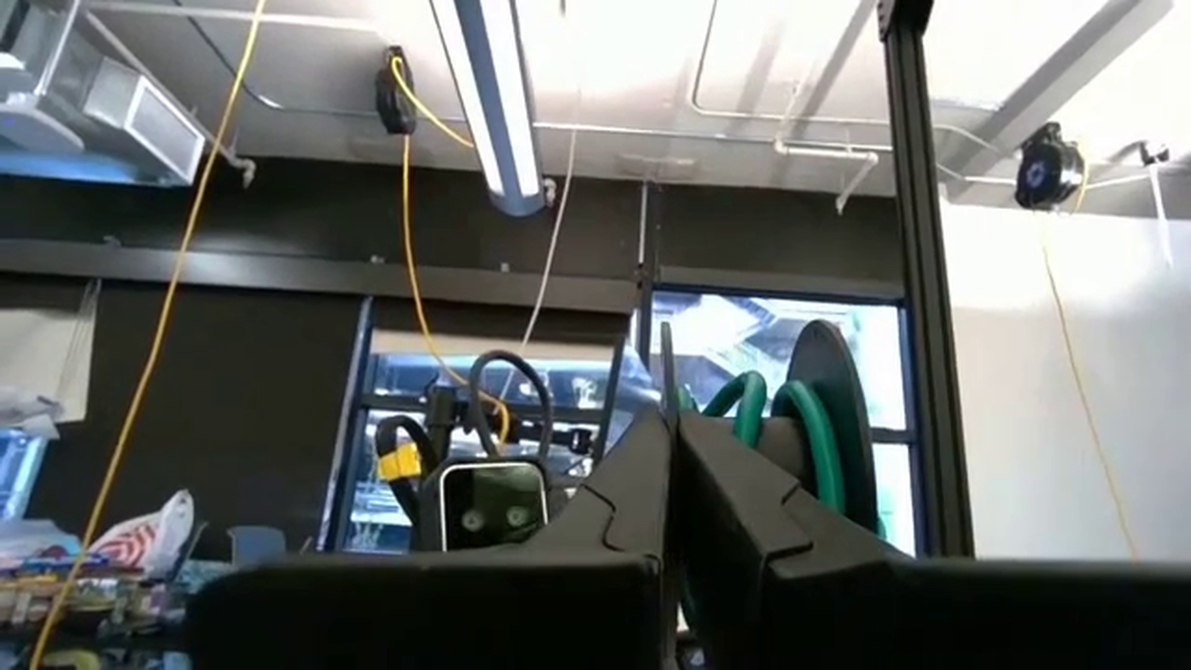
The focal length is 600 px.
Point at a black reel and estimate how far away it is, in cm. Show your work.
Pixel: (1048, 174)
Edges: (1024, 146), (1066, 198)
Apparent size = √((1066 - 1024)² + (198 - 146)²) = 67 px
Real size ≈ 29.5 cm
Distance from the camera = focal length × real size / apparent size = 600 × 29.5 / 67 = 264.2 cm
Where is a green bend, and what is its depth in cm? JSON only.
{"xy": [795, 401], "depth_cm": 12.4}
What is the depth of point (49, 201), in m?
3.387
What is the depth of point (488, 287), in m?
3.427
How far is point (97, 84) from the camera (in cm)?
267.9
